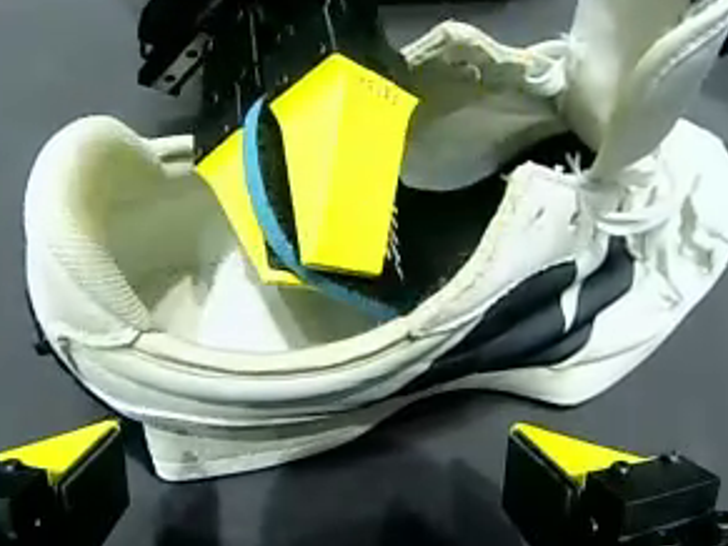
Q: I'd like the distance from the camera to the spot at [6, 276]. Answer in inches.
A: Approximately 7.8 in.
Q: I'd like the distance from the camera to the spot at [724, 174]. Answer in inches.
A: Approximately 7.6 in.
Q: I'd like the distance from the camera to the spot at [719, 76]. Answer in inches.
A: Approximately 12.8 in.
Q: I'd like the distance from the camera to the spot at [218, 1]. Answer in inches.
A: Approximately 5.3 in.
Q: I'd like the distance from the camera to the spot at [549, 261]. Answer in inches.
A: Approximately 4.9 in.
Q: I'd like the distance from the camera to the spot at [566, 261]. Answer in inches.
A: Approximately 5.1 in.
